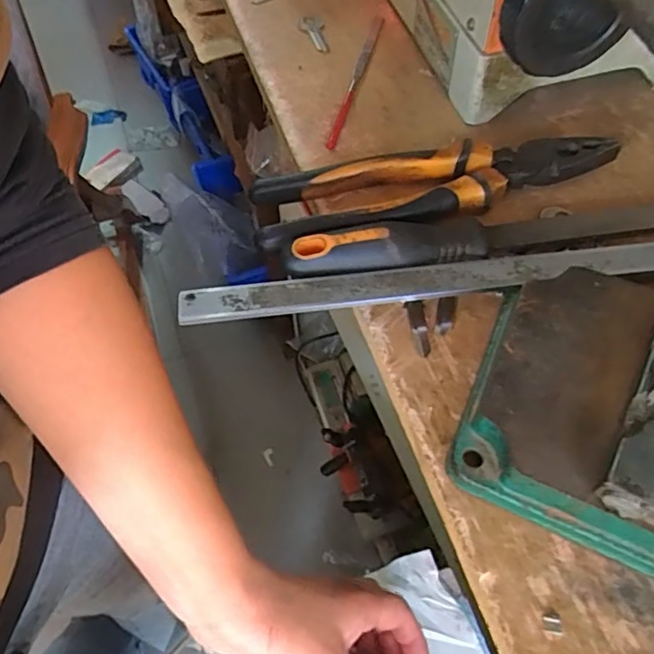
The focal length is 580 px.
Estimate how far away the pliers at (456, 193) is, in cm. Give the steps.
Edge pixels: (269, 226), (617, 156)
True size parallel to the image plane: about 20.8 cm
Size in the image = sqrt((617 - 269)^2 + (226 - 156)^2) = 355 px
Depth = focal length * true size / size in the image = 580 * 20.8 / 355 = 34.0 cm
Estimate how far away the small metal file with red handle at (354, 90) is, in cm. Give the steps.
Edge pixels: (381, 17), (328, 150)
True size parallel to the image plane: about 10.5 cm
Size in the image = sqrt((381 - 328)^2 + (150 - 17)^2) = 143 px
Depth = focal length * true size / size in the image = 580 * 10.5 / 143 = 42.6 cm
